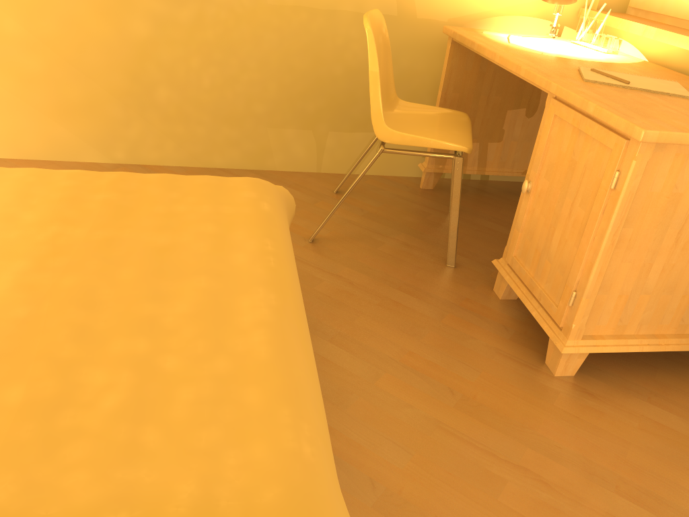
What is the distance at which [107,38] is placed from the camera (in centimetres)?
239

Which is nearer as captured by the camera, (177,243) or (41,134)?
(177,243)

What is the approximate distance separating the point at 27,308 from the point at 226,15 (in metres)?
1.80

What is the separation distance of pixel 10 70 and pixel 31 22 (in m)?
0.21

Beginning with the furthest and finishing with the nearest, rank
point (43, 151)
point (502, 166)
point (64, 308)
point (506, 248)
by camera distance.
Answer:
point (502, 166) → point (43, 151) → point (506, 248) → point (64, 308)

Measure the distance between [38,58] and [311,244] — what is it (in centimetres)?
134

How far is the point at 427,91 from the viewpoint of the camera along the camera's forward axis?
2733mm

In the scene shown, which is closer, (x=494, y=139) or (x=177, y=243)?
(x=177, y=243)

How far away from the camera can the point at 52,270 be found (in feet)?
3.57

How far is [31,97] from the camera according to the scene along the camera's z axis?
2453 mm

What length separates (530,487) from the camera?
1.32 m

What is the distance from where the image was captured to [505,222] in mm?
2579

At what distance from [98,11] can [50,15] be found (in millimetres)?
180

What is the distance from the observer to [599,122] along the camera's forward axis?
1505 mm

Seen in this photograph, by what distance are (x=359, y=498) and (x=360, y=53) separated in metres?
1.94

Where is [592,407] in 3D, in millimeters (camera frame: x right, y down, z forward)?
(657, 395, 1581)

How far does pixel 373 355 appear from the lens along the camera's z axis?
167cm

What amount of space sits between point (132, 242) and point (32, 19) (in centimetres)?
162

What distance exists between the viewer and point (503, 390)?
5.25 ft

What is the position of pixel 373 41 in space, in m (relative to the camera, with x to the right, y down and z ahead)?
(0.09, -0.70, 1.92)

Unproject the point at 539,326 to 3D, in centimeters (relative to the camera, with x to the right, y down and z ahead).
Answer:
(62, 21, 190)

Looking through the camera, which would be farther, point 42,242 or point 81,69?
point 81,69

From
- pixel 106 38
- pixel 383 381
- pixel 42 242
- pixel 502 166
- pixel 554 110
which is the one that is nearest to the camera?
pixel 42 242
